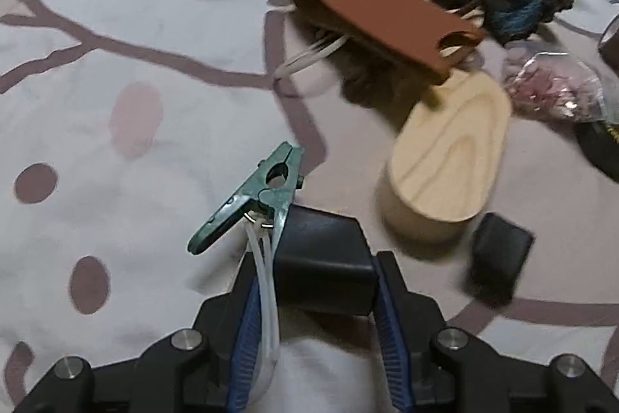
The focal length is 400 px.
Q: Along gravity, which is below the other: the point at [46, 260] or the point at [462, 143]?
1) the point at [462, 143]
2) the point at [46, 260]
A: 2) the point at [46, 260]
